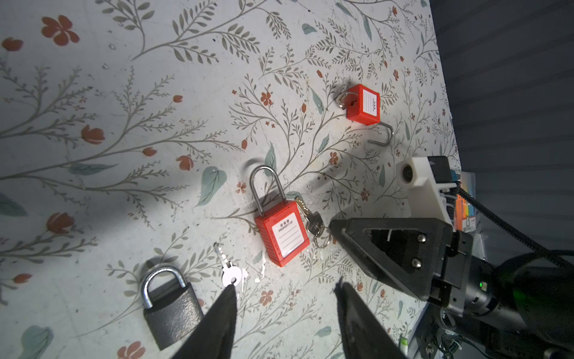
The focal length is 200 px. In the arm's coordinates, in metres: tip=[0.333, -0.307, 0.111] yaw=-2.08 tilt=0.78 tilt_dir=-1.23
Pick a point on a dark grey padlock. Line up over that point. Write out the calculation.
Dark grey padlock: pixel (172, 316)
Spot straight below the gripper: (224, 252)
Offset right in the image ≈ -0.040 m
Offset up in the image ≈ -0.034 m
Image right, in the arm's axes = (cos(yaw), sin(yaw)) = (cos(-2.08), sin(-2.08)) = (-0.487, -0.873)
Image up, in the arm's axes = (-sin(yaw), cos(yaw)) = (0.873, -0.487)
Move = offset right × image right + offset up × image up = -0.040 × (-0.487, -0.873) + (-0.034) × (0.873, -0.487) = (-0.010, 0.051) m
New position = tip + move = (0.333, -0.307) + (-0.010, 0.051) = (0.323, -0.256) m
Distance to move = √((-0.010)² + 0.051²) = 0.052 m
Already lined up (within 0.02 m)? 0.052 ≥ 0.02, so no
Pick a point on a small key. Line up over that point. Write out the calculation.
Small key: pixel (232, 277)
Spot straight below the gripper: (224, 252)
Offset right in the image ≈ 0.007 m
Offset up in the image ≈ -0.021 m
Image right, in the arm's axes = (cos(yaw), sin(yaw)) = (cos(-2.08), sin(-2.08)) = (-0.487, -0.873)
Image up, in the arm's axes = (-sin(yaw), cos(yaw)) = (0.873, -0.487)
Move = offset right × image right + offset up × image up = 0.007 × (-0.487, -0.873) + (-0.021) × (0.873, -0.487) = (-0.022, 0.004) m
New position = tip + move = (0.333, -0.307) + (-0.022, 0.004) = (0.311, -0.303) m
Distance to move = √((-0.022)² + 0.004²) = 0.022 m
Already lined up (within 0.02 m)? 0.022 ≥ 0.02, so no
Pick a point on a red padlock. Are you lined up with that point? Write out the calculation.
Red padlock: pixel (279, 223)
Spot straight below the gripper: (224, 252)
Offset right in the image ≈ 0.044 m
Offset up in the image ≈ 0.022 m
Image right, in the arm's axes = (cos(yaw), sin(yaw)) = (cos(-2.08), sin(-2.08)) = (-0.487, -0.873)
Image up, in the arm's axes = (-sin(yaw), cos(yaw)) = (0.873, -0.487)
Move = offset right × image right + offset up × image up = 0.044 × (-0.487, -0.873) + 0.022 × (0.873, -0.487) = (-0.002, -0.049) m
New position = tip + move = (0.333, -0.307) + (-0.002, -0.049) = (0.331, -0.356) m
Distance to move = √((-0.002)² + (-0.049)²) = 0.049 m
Lined up (within 0.02 m)? 0.049 ≥ 0.02, so no
